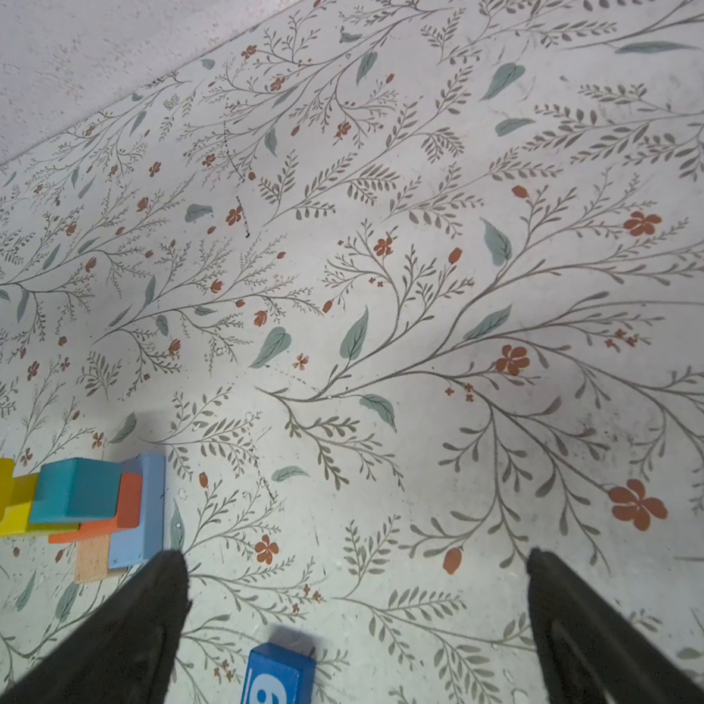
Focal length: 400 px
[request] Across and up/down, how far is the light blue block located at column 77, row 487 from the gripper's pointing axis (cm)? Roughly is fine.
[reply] Move the gripper 15 cm left and 7 cm down.
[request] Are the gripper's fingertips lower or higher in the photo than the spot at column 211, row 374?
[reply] In the photo, the gripper's fingertips appear lower than the spot at column 211, row 374.
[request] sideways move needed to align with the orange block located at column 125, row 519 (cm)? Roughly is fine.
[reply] 13 cm left, more or less.
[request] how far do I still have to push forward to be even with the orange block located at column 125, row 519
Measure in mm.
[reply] Something like 107 mm.
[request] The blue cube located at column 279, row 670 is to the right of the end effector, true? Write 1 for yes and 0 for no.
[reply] 0
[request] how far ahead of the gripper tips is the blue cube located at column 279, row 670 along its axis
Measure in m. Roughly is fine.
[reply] It's 0.04 m.
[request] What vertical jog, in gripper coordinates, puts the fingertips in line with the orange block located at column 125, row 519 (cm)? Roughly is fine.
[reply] The gripper's vertical error to the orange block located at column 125, row 519, expressed in its own frame, is 10 cm down.
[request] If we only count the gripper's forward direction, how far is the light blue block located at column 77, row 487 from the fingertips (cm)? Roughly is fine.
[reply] 10 cm forward.
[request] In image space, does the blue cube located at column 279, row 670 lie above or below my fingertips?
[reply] The blue cube located at column 279, row 670 appears below the fingertips in the shot.
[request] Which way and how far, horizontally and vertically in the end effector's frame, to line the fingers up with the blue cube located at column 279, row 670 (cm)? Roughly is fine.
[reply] The sideways and vertical offset from the gripper's axis to the blue cube located at column 279, row 670 is 3 cm left and 12 cm down.
